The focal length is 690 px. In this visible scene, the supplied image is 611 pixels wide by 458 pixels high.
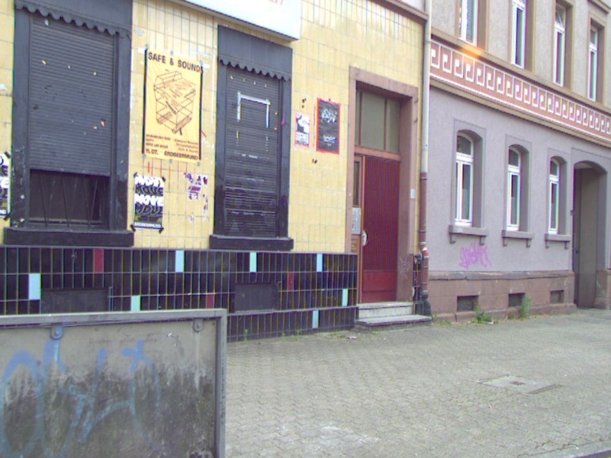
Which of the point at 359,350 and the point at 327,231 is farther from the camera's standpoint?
the point at 327,231

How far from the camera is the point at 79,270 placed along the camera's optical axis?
275 inches

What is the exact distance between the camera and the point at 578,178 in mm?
20323

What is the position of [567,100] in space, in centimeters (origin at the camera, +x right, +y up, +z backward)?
(601, 287, -1712)

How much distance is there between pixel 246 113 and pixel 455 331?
4785 millimetres

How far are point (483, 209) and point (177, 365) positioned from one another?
350 inches

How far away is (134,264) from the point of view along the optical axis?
24.7ft

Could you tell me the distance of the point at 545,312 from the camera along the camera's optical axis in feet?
51.8

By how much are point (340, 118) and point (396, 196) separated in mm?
2137

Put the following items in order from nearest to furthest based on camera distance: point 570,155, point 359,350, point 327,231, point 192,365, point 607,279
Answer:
point 192,365
point 359,350
point 327,231
point 570,155
point 607,279

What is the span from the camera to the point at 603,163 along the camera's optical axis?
63.8ft

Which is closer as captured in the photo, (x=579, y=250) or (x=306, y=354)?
(x=306, y=354)

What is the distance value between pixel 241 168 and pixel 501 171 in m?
7.40

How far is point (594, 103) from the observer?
1837 cm

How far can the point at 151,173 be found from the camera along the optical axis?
25.6ft

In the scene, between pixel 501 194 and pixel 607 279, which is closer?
pixel 501 194

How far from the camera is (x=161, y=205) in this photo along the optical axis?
26.0 ft

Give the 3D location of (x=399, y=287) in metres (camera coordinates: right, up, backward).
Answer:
(1.58, -0.98, -12.16)

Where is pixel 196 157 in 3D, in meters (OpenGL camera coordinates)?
(-1.33, 0.84, -8.36)

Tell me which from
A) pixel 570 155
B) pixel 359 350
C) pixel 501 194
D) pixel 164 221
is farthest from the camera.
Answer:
pixel 570 155

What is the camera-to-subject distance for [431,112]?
41.0 ft

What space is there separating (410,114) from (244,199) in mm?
4267

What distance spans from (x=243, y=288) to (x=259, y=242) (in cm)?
63
